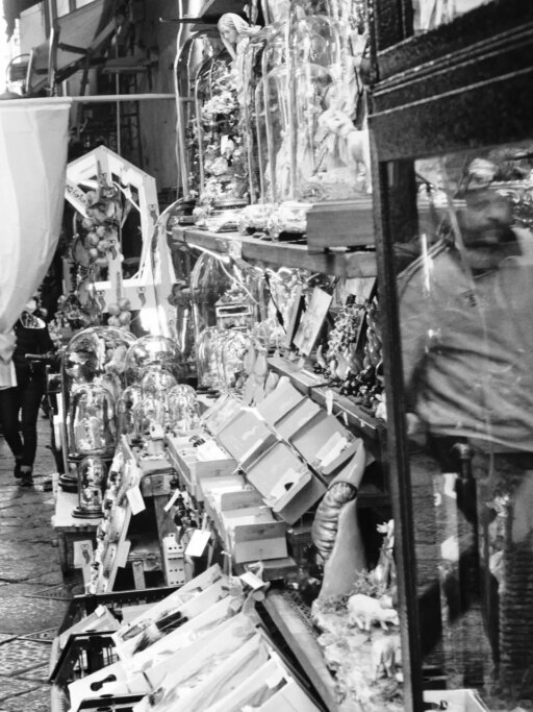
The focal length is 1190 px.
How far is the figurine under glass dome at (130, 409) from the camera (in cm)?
652.3
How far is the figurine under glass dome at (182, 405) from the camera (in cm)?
608.2
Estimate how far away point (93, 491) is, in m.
6.617
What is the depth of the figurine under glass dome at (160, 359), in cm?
694.5
